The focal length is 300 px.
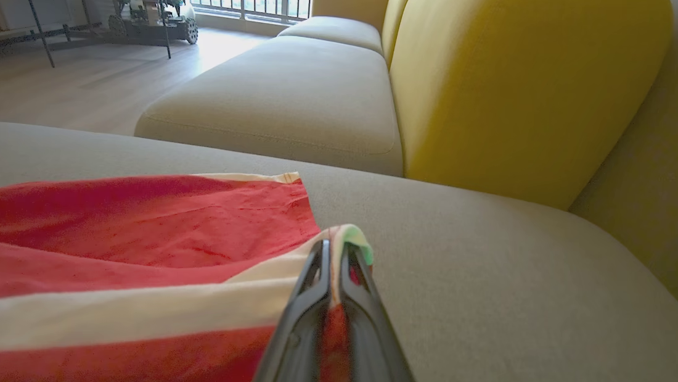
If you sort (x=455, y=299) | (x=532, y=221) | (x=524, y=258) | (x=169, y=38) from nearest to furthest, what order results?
(x=455, y=299) < (x=524, y=258) < (x=532, y=221) < (x=169, y=38)

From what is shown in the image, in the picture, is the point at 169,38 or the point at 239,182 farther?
the point at 169,38

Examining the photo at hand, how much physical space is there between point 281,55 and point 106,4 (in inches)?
96.94

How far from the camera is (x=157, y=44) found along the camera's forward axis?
2.491 metres

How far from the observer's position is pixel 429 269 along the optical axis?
0.939 feet

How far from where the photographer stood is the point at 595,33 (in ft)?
1.343

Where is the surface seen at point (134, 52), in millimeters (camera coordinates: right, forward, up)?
(-1522, 2228, 1031)

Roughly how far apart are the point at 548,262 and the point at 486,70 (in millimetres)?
296

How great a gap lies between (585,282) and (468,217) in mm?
129

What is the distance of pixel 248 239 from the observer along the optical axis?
0.852 ft

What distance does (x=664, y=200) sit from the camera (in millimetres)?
410

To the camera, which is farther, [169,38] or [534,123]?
[169,38]

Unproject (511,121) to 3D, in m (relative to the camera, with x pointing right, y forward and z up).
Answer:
(0.274, 0.494, 0.110)

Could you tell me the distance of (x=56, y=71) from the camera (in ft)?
5.631

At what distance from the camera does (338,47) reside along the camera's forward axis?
134.8 cm

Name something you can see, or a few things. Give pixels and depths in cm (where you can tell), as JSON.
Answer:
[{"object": "white-striped leg hem", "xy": [349, 237]}, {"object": "yellow backrest cushion", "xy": [527, 79], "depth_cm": 45.8}]

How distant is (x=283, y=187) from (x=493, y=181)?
15.41 inches

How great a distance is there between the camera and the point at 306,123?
2.133ft
